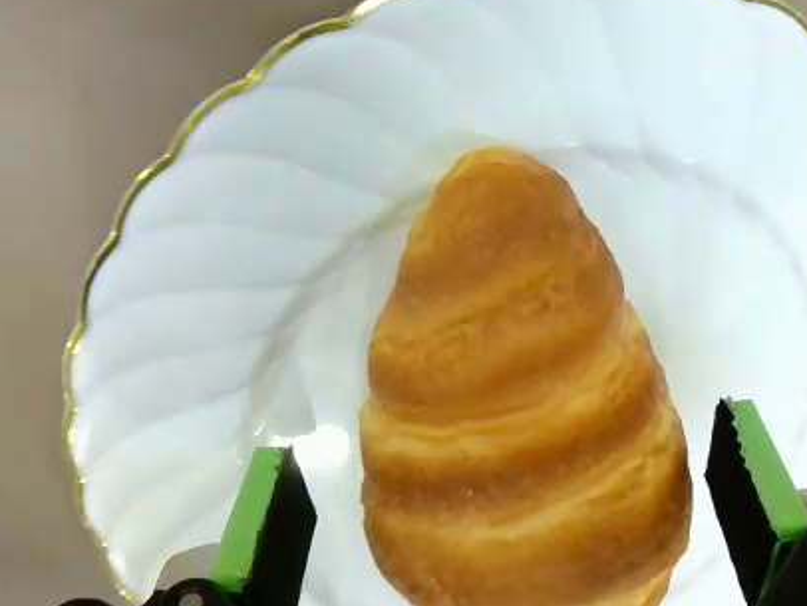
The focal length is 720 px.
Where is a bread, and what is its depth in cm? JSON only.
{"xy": [529, 477], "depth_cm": 12.3}
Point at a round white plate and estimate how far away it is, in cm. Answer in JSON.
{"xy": [754, 189], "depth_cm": 14.5}
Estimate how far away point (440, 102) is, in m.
0.129
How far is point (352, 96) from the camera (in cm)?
12.6
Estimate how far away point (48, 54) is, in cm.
12.5
